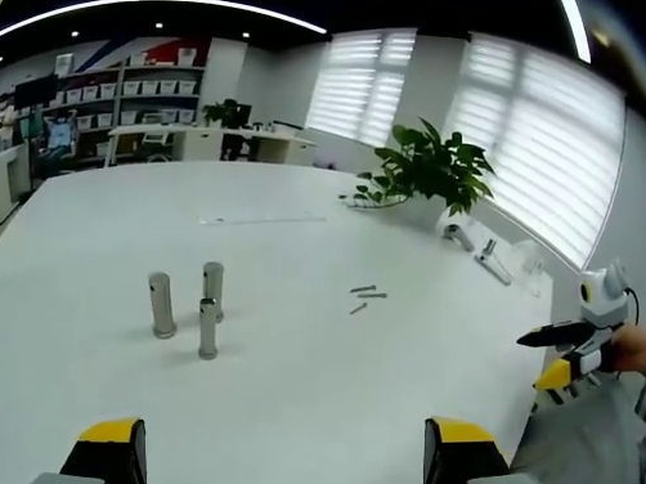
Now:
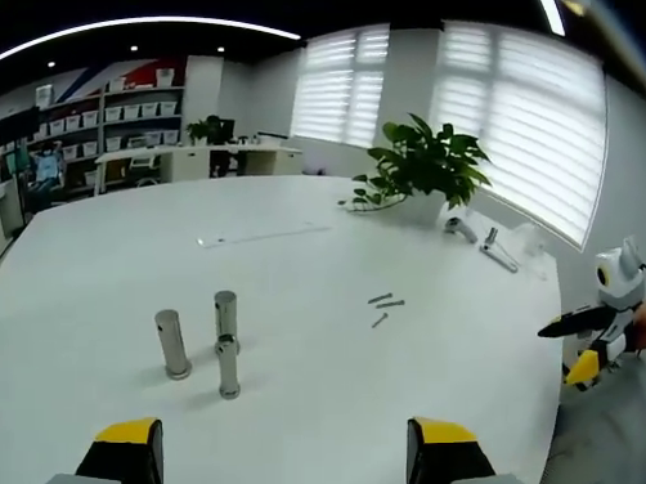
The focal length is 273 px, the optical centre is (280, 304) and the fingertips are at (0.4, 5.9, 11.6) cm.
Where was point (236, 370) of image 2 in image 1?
[215, 333]
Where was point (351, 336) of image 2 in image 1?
[331, 320]
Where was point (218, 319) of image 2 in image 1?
[205, 287]
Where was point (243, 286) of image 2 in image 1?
[235, 263]
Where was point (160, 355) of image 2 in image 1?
[149, 314]
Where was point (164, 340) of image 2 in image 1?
[154, 300]
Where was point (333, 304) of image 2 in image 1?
[318, 289]
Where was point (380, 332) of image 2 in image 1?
[358, 320]
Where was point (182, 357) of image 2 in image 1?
[169, 318]
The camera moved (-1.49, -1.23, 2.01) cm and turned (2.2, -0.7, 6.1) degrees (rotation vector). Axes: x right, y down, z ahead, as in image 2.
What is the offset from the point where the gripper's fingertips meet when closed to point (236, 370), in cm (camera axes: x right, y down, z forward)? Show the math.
Match in image 1: (215, 333)
Lens distortion: small
Without the rotation = (215, 333) rotated by (-2.2, 0.7, -6.1) degrees = (222, 350)
Shift in y = 350 - 370 = -20 px
Pixels from centre = 350 - 304 = 46 px
Depth = (focal length * move down - pixels from centre * move ahead) / shift = (273 * (-1.23) - 46 * 2.01) / (-20) = (-335.79 - 92.46) / (-20) = -428.25 / (-20) = 21.4 cm
Right of the camera ≈ -3.6 cm
Down from the camera ≈ 5.3 cm
From the fingertips = (right, down, depth) - fingertips = (-3.6, 5.3, 21.4) - (0.4, 5.9, 11.6) = (-4.0, -0.6, 9.8) cm
Would closing now pinch that exact spot? no
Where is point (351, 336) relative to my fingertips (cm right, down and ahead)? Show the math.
Match in image 1: (331, 320)
Lens distortion: too large to triangulate
Depth ≈ 30.3 cm
Right of the camera ≈ 8.1 cm
Down from the camera ≈ 3.7 cm
From the fingertips = (right, down, depth) - fingertips = (8.1, 3.7, 30.3) - (0.4, 5.9, 11.6) = (7.7, -2.2, 18.7) cm
Would closing now pinch that exact spot? no
